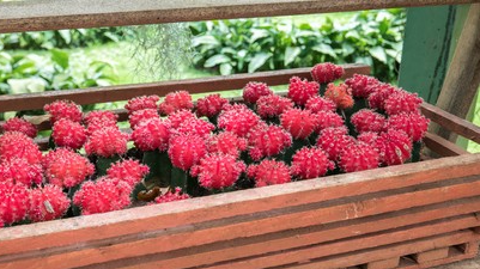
Estimate depth: the red cactus @ (103, 195). Roughly is fine. 34 inches
